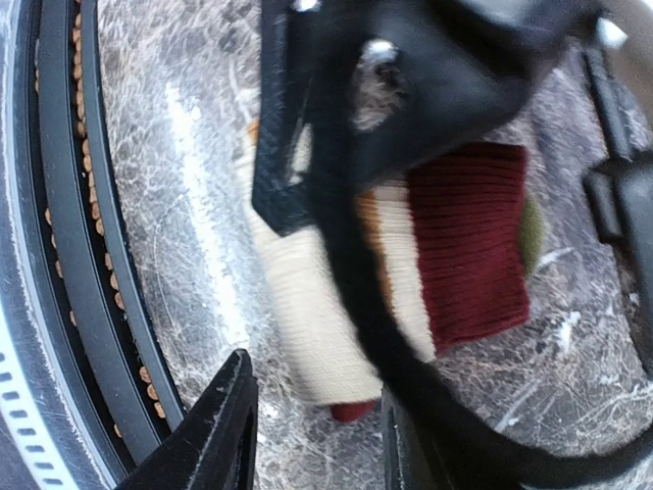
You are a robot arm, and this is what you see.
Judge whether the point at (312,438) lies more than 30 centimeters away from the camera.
No
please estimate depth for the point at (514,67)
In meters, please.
Around 0.044 meters.
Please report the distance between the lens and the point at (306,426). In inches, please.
5.1 inches.
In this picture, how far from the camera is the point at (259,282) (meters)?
I'd say 0.128 meters.
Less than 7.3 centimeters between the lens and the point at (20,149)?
No
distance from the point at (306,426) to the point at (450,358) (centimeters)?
My estimate is 6.4 centimeters.
